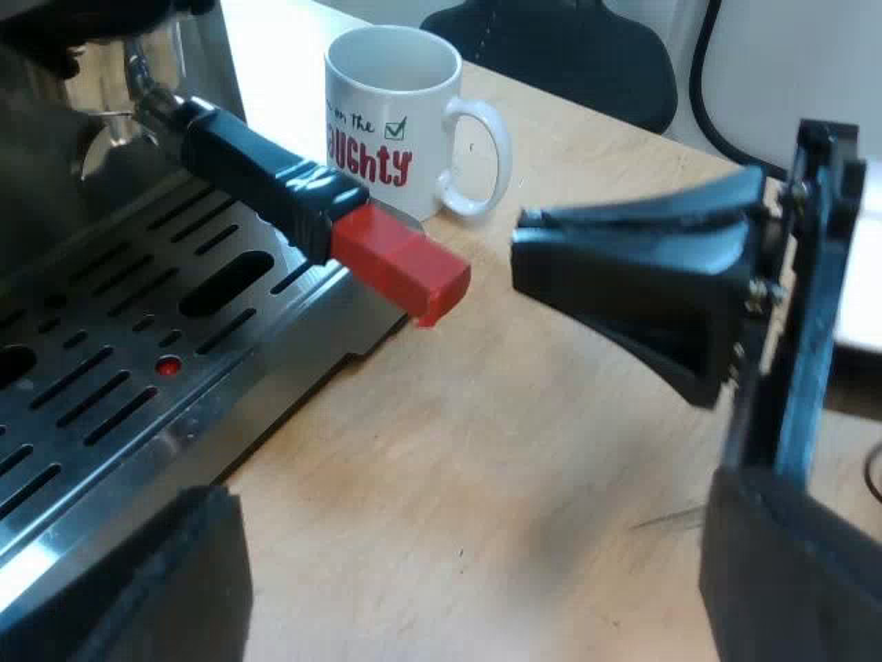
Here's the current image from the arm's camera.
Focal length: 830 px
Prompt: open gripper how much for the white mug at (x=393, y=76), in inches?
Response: approx. 4.1 inches

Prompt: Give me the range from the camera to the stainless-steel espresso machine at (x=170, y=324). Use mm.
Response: approx. 377 millimeters

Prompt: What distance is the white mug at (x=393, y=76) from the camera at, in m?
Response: approx. 0.534 meters

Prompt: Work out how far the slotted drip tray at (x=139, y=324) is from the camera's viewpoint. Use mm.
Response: approx. 378 millimeters

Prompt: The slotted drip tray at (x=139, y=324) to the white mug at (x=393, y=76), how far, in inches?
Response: approx. 9.8 inches

